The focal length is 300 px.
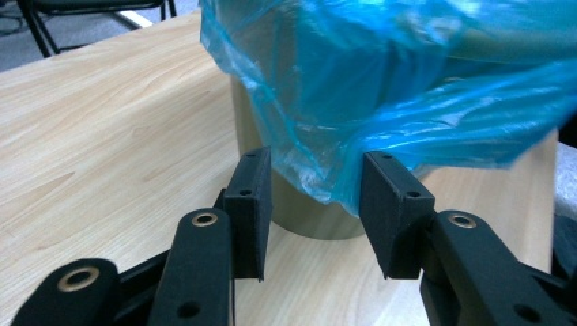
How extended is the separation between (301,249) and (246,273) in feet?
0.587

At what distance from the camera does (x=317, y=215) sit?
236 mm

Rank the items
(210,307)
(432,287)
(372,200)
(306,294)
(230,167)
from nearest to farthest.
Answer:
1. (210,307)
2. (432,287)
3. (372,200)
4. (306,294)
5. (230,167)

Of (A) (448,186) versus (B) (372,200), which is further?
(A) (448,186)

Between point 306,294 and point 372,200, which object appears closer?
point 372,200

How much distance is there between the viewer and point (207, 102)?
0.362 meters

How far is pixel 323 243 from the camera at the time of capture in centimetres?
25.8

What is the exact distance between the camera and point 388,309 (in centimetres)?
22.8

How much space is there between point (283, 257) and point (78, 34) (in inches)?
69.93

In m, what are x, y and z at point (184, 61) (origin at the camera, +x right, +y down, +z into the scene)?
(-0.145, -0.143, 0.415)

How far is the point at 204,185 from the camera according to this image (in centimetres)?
28.2

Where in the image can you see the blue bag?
(408, 87)

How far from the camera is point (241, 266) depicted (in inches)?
3.12

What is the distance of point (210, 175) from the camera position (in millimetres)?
290

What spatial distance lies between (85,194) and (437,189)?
1.139ft

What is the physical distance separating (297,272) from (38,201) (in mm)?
226

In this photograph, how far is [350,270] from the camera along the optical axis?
0.803 ft

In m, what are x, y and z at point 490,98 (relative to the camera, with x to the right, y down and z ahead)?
(0.069, -0.022, 0.099)
